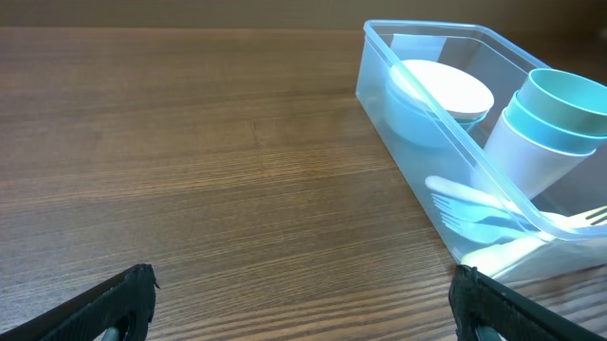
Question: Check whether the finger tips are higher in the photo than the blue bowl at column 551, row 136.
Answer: No

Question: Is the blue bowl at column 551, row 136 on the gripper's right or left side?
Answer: Right

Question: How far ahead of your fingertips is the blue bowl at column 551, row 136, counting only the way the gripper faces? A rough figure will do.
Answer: Roughly 16 cm

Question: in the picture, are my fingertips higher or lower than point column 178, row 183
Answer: Lower

